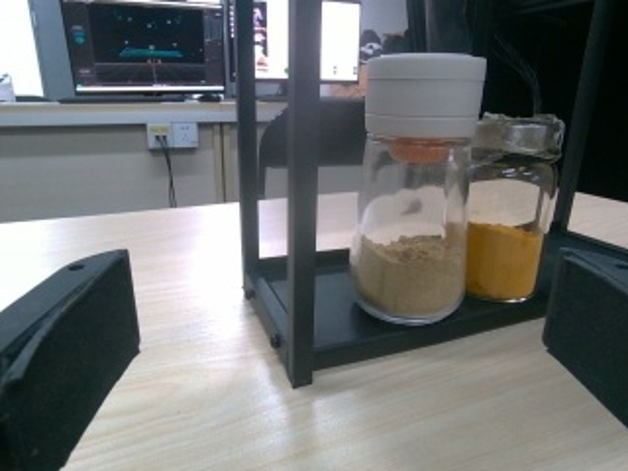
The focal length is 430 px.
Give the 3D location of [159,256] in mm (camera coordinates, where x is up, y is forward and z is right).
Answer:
(-21, 420, -154)

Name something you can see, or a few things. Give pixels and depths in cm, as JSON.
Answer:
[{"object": "shorter yellow-powder jar", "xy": [513, 220], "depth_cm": 28.3}]

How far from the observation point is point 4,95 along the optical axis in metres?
1.46

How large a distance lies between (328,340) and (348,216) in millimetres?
324

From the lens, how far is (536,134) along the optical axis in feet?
0.90

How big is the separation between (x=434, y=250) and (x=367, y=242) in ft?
0.13

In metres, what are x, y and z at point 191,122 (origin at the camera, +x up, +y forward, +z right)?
(0.424, 1.586, -0.461)

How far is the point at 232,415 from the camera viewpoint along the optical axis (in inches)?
8.16

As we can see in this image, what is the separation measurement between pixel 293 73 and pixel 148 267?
0.27 m

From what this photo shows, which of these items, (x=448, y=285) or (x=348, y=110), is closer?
(x=448, y=285)

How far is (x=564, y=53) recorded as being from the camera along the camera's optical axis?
1573 mm

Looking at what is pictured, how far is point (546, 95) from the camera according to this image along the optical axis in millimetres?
1652

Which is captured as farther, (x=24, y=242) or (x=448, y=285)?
(x=24, y=242)

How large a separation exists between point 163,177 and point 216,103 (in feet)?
1.17

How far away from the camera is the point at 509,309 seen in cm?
29.2

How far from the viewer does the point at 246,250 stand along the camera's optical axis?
0.32 metres

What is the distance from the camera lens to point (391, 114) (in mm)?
225
